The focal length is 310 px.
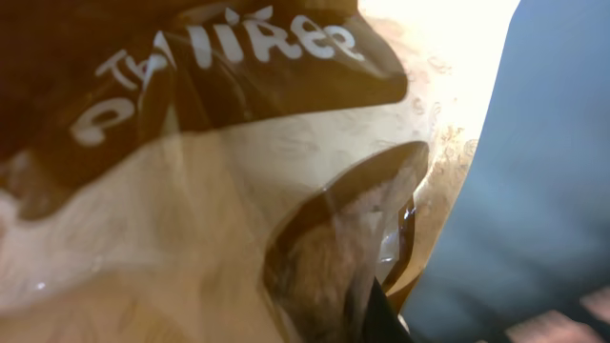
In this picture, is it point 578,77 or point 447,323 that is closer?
point 578,77

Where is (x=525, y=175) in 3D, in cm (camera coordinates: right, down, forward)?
(10.2, 0.1, 14.3)

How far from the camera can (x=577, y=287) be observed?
0.486 feet

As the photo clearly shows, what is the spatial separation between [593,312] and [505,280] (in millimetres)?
35

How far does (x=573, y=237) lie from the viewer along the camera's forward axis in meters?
0.146

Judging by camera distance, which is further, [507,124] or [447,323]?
[447,323]

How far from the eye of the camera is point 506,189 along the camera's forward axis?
0.146m

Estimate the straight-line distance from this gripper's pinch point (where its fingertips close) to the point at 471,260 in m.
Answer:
0.106

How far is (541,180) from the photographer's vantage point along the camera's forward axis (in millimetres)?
142

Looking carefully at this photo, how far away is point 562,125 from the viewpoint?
0.438 feet

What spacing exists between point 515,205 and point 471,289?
0.049 metres

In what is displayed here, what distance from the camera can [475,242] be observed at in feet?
0.509

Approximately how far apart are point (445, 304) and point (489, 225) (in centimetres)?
4.9

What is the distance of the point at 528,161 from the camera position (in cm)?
14.1

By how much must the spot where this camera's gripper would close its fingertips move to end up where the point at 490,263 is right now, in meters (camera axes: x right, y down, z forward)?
(0.094, 0.012, 0.061)

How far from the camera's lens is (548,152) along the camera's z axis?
0.138 metres

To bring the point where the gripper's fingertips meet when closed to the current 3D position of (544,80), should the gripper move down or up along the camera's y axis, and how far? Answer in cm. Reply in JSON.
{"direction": "up", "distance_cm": 7.3}

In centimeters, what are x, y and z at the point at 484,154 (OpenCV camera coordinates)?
(8.1, -0.8, 14.0)

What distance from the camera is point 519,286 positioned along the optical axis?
0.155 m

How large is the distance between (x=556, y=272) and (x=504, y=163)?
6.2 centimetres

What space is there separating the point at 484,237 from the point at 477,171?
37 mm

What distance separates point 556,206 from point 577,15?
8.2cm

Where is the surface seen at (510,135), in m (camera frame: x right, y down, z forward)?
(0.091, -0.017, 0.138)

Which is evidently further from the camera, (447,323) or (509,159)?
(447,323)
